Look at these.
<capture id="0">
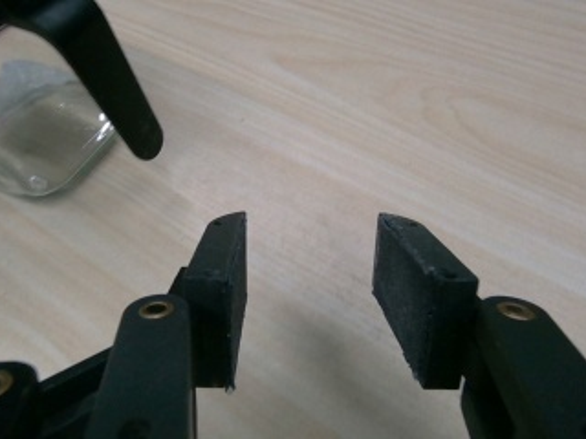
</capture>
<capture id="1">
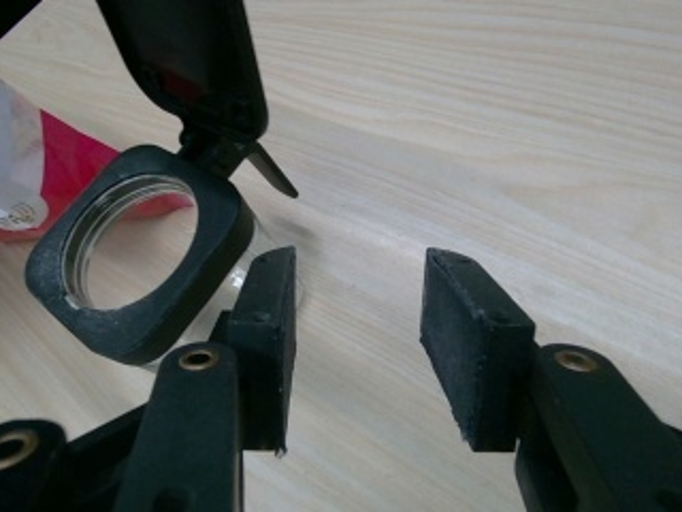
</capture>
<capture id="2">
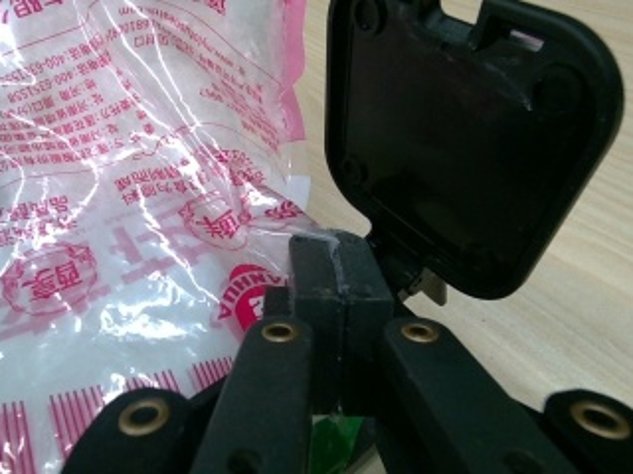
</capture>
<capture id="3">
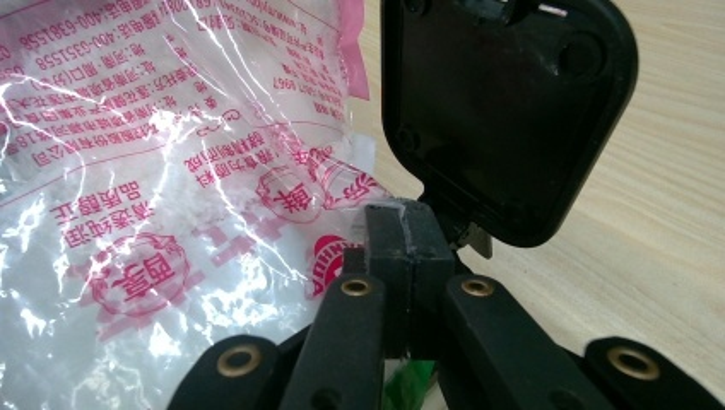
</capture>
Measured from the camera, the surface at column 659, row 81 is 249 mm away.
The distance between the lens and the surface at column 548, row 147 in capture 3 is 90 mm.
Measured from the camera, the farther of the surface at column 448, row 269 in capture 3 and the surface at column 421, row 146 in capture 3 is the surface at column 421, row 146 in capture 3.
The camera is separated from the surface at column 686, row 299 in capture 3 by 177 mm.
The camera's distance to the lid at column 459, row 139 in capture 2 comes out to 103 mm.
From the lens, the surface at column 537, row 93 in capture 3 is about 86 mm away.
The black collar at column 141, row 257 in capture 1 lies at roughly 266 mm from the camera.
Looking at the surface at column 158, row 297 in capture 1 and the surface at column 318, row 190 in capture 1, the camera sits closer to the surface at column 158, row 297 in capture 1.
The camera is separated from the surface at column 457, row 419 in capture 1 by 86 mm.
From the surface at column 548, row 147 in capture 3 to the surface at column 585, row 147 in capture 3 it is 9 mm.
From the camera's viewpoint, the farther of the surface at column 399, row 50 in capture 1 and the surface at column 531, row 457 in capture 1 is the surface at column 399, row 50 in capture 1.
